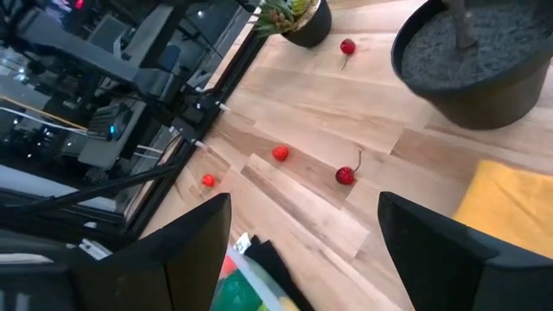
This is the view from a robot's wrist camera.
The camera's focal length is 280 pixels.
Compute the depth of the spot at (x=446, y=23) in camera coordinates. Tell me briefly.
10.1 in from the camera.

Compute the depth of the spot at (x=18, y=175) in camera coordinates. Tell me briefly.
102.6 in from the camera.

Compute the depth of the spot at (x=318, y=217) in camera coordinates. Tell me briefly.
14.0 in from the camera.

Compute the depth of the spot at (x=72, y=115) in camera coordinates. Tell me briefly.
120.1 in from the camera.

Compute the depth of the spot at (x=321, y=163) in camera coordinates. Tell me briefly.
15.5 in from the camera.

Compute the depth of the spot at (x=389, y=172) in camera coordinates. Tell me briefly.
12.6 in from the camera.

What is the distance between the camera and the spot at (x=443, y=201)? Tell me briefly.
The depth is 10.6 in.

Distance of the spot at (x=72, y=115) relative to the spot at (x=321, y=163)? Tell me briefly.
About 141.3 in.

